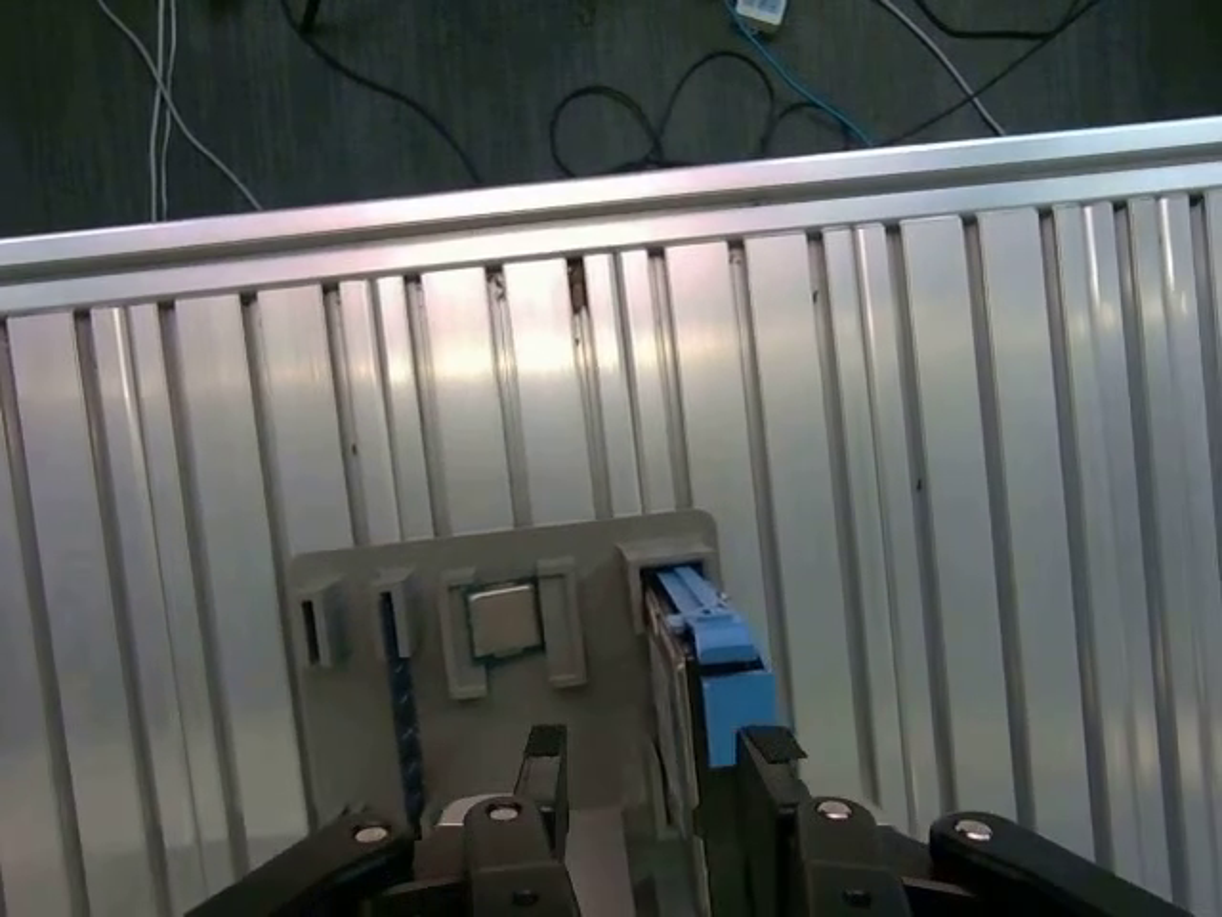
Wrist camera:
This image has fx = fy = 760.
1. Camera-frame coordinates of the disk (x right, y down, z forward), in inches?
1.2, 2.1, 8.4
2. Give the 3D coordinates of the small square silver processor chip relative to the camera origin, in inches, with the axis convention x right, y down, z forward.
-1.9, 2.7, 14.0
